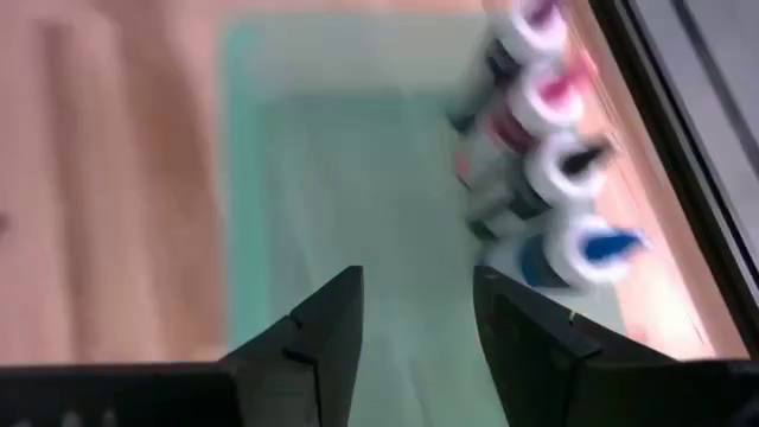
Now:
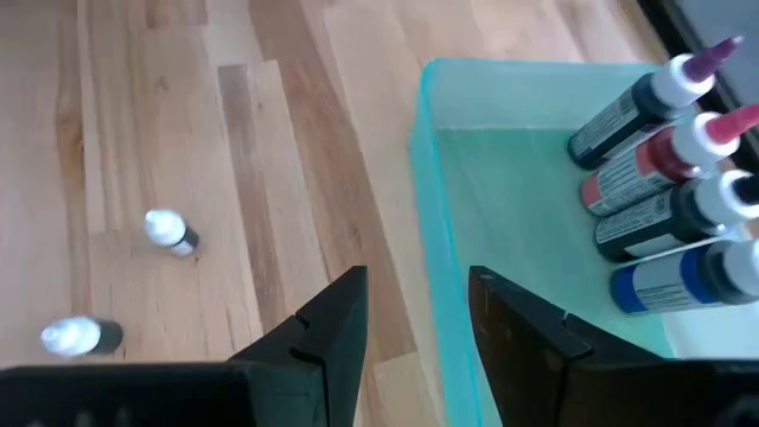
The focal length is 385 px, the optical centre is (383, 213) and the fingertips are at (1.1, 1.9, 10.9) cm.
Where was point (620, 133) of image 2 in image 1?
[483, 95]
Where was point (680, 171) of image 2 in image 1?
[524, 143]
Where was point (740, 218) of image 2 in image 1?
[566, 198]
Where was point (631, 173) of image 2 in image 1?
[490, 143]
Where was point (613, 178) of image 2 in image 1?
[479, 147]
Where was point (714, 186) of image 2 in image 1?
[542, 163]
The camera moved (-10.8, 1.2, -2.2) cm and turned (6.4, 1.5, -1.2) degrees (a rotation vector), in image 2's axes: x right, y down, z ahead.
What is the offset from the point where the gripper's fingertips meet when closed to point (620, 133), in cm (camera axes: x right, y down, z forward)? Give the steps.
In image 1: (483, 95)
Lens distortion: small
With the camera's turn undone = (483, 95) rotated by (-6.4, -1.5, 1.2) degrees = (472, 143)
Shift in x = 472 - 620 = -148 px
Pixels from centre = 472 - 383 = 89 px
Depth = (focal length * move right - pixels from centre * move ahead) / shift = (385 * (-10.8) - 89 * (-2.2)) / (-148) = (-4158 - (-195.8)) / (-148) = -3962.2 / (-148) = 26.8 cm
Right of the camera ~ 16.7 cm
Down from the camera ~ -5.6 cm
Offset = (right, down, depth) - fingertips = (16.7, -5.6, 26.8) - (1.1, 1.9, 10.9) = (15.6, -7.5, 15.9) cm
Between the fingers? no
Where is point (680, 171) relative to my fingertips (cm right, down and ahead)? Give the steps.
In image 1: (524, 143)
Lens distortion: small
With the camera's turn undone = (524, 143) rotated by (-6.4, -1.5, 1.2) degrees = (512, 190)
Shift in x = 512 - 680 = -168 px
Pixels from centre = 512 - 383 = 129 px
Depth = (focal length * move right - pixels from centre * move ahead) / shift = (385 * (-10.8) - 129 * (-2.2)) / (-168) = (-4158 - (-283.8)) / (-168) = -3874.2 / (-168) = 23.1 cm
Right of the camera ~ 18.0 cm
Down from the camera ~ -2.6 cm
Offset = (right, down, depth) - fingertips = (18.0, -2.6, 23.1) - (1.1, 1.9, 10.9) = (16.9, -4.5, 12.2) cm
Between the fingers? no
